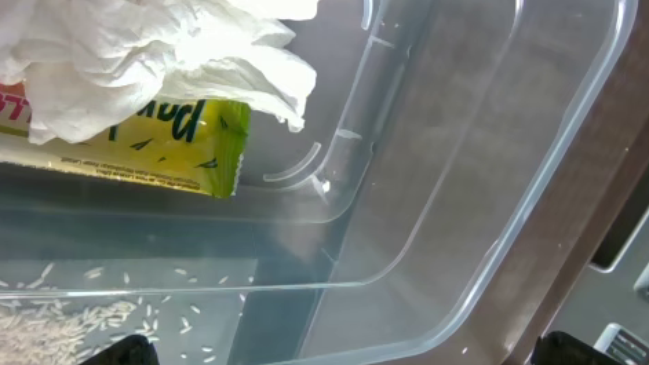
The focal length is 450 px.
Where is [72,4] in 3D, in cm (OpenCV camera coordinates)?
(-6.5, -4.6, 12.0)

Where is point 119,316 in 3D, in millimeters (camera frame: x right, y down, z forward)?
(-93, 61, 204)

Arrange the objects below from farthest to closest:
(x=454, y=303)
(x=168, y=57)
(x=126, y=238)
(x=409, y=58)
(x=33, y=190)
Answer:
(x=454, y=303)
(x=409, y=58)
(x=126, y=238)
(x=33, y=190)
(x=168, y=57)

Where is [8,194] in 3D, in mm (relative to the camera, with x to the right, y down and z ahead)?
(-110, 4, 160)

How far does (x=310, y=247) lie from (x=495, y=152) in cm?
14.0

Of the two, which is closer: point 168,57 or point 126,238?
point 168,57

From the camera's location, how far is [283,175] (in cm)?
21.3

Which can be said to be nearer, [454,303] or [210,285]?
[210,285]

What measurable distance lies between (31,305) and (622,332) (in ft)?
1.46

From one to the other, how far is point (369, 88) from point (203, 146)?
3.59 inches

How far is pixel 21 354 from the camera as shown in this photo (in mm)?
188

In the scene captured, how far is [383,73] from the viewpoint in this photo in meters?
0.21

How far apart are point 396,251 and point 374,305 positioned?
1.69 inches

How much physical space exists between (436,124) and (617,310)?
0.28 metres

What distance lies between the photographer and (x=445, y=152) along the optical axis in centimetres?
26.6

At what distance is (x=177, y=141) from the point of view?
153 mm

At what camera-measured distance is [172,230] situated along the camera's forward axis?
19.8 centimetres

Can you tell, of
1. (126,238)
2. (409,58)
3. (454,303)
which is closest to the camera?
(126,238)

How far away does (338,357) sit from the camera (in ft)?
0.95

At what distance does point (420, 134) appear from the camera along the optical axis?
247 millimetres

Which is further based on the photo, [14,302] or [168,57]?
[14,302]

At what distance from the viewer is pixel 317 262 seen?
252 mm

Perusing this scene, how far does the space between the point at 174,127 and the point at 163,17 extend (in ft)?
0.12
